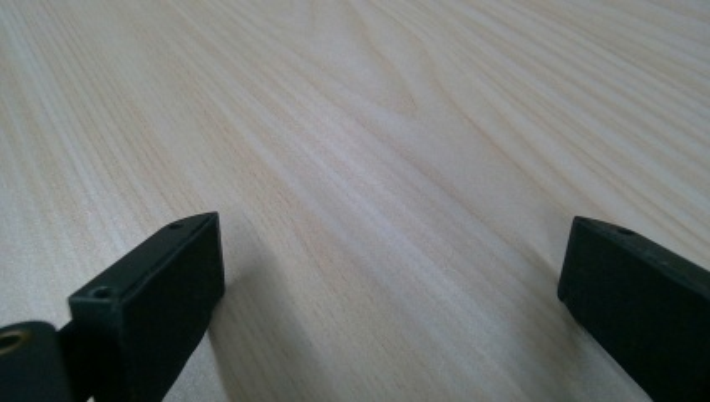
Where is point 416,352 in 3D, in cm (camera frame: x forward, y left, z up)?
(9.1, -1.5, -3.8)

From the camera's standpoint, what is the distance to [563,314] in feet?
0.314

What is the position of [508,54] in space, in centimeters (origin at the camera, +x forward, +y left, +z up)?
(14.0, -6.0, 5.7)

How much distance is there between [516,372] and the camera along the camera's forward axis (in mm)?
89

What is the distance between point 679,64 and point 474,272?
0.120 meters

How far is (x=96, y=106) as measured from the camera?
0.130 meters

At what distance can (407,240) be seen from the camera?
0.345ft

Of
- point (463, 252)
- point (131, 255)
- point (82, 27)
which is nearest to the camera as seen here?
point (131, 255)

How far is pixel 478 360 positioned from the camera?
0.090 metres

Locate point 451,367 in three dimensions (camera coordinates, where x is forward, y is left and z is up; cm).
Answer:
(9.0, -2.4, -4.1)

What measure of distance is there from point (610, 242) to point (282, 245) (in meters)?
0.079

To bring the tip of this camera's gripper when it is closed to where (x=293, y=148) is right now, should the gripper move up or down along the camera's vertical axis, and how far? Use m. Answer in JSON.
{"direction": "up", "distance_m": 0.024}

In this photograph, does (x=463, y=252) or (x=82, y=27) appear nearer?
(x=463, y=252)

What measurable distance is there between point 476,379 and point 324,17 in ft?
0.464

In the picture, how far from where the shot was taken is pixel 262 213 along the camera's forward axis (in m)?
0.109

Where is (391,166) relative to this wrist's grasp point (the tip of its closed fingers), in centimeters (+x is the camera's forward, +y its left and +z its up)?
(0.4, -0.3, 1.7)

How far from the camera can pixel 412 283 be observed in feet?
0.326

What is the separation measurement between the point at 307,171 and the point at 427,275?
4.9 cm

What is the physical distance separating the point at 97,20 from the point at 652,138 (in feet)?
0.712

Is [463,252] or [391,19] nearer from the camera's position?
[463,252]

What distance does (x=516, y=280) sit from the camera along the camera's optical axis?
10.0 cm

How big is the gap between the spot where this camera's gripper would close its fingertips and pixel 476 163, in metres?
0.036

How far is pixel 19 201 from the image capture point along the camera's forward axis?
0.369 ft

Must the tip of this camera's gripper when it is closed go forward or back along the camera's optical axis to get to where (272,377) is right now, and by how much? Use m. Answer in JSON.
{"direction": "back", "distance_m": 0.024}

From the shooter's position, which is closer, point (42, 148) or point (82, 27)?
point (42, 148)

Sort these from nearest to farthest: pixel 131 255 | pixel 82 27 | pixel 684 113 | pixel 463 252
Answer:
pixel 131 255
pixel 463 252
pixel 684 113
pixel 82 27

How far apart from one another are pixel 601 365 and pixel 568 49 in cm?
11.5
